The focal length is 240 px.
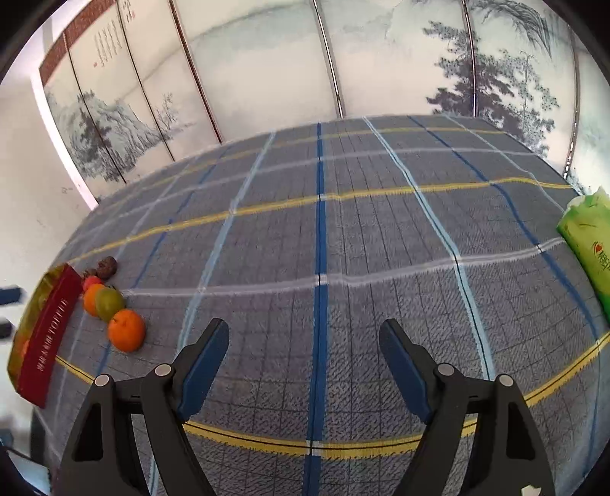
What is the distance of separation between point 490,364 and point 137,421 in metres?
0.237

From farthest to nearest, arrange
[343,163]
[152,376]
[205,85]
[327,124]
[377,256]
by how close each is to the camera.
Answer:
[205,85], [327,124], [343,163], [377,256], [152,376]

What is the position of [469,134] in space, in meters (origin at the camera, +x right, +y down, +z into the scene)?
(0.313, -0.235, 0.313)

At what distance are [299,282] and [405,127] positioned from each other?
0.379m

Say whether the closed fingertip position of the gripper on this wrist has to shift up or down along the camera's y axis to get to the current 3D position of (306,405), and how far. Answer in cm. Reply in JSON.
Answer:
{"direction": "down", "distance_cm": 4.2}

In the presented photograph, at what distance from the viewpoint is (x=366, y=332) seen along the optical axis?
0.131 m

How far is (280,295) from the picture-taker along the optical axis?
0.541 ft

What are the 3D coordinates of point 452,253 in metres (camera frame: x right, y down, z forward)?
(0.113, -0.004, 0.152)

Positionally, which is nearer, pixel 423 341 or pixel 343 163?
pixel 423 341

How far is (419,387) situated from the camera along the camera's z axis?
0.063 meters

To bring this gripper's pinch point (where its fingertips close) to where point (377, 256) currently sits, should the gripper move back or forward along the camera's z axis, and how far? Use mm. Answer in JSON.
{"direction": "forward", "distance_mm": 40}

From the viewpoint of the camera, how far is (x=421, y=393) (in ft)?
0.201

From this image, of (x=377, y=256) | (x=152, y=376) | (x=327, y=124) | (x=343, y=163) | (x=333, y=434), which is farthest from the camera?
(x=327, y=124)

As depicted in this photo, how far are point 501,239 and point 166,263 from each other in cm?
33.0

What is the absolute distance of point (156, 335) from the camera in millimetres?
161

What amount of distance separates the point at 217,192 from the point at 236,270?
0.580 feet

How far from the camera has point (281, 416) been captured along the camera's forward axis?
106 mm

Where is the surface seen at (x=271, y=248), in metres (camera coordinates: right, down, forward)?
(-0.028, -0.009, 0.202)

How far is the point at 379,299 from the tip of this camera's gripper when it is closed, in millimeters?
51

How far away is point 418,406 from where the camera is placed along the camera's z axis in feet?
0.199

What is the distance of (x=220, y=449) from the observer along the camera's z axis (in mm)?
95

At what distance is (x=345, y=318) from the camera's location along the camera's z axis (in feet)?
0.461

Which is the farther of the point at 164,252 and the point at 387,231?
the point at 164,252

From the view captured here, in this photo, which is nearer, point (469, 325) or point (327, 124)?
point (469, 325)

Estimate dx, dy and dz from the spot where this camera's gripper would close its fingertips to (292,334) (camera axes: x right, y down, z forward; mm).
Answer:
(-8, 10, 12)

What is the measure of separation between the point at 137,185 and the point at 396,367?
73.2cm

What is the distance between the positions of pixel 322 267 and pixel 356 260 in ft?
0.086
